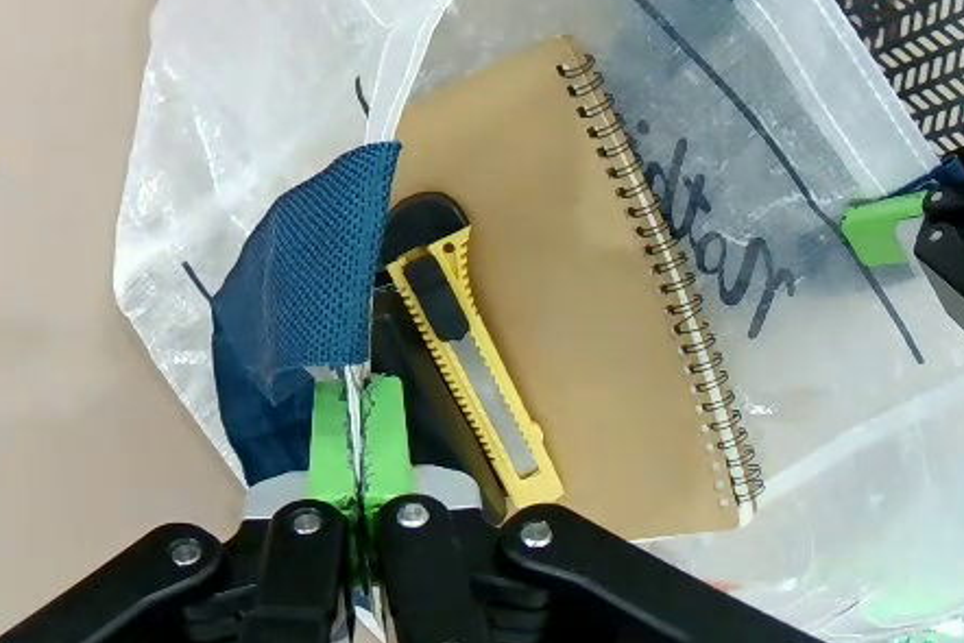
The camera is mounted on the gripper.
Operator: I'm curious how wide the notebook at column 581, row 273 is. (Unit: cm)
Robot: It's about 6.2 cm across.
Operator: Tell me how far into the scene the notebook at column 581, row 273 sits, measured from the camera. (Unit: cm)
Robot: The notebook at column 581, row 273 sits about 22.4 cm away.
